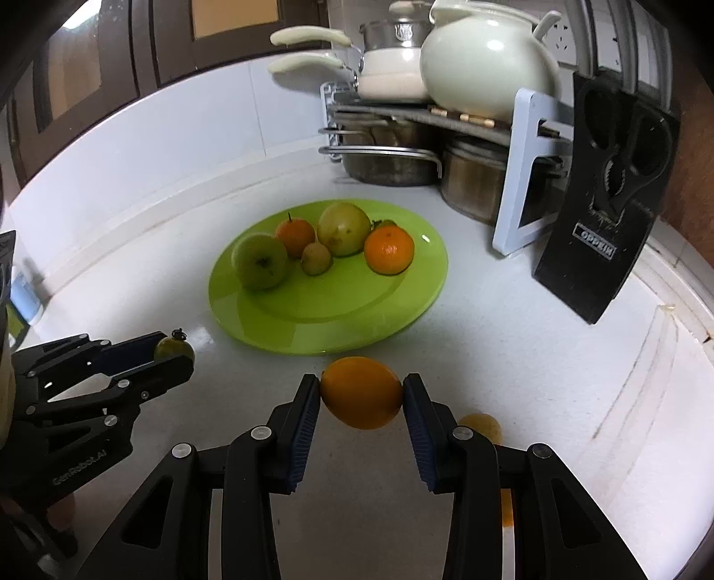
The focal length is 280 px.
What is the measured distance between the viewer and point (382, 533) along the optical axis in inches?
4.26

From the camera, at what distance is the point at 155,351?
13.8cm

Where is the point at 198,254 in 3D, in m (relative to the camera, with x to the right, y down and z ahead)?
(-0.208, -0.066, 0.305)

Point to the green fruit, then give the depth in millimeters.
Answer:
[173, 347], 141 millimeters

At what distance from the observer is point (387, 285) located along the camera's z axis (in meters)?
0.229

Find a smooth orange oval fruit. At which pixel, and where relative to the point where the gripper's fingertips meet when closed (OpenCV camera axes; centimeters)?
(361,392), offset (-0.1, -0.1, -2.0)

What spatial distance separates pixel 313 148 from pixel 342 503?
1.794 feet

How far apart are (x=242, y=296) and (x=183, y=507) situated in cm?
19.9

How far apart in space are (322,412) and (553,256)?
0.231 m

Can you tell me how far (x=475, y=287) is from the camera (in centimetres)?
22.9

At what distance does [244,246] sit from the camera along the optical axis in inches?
8.31

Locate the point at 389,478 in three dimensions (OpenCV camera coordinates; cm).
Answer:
(1.6, 9.5, 13.1)

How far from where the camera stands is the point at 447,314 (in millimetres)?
210

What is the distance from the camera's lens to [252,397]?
6.73 inches

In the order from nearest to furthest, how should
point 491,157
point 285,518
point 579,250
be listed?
point 285,518 → point 579,250 → point 491,157

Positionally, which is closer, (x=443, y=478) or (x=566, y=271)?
(x=443, y=478)

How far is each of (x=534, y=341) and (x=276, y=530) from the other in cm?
22.1

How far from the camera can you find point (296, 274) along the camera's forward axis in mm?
250

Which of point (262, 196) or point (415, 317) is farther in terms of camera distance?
point (262, 196)
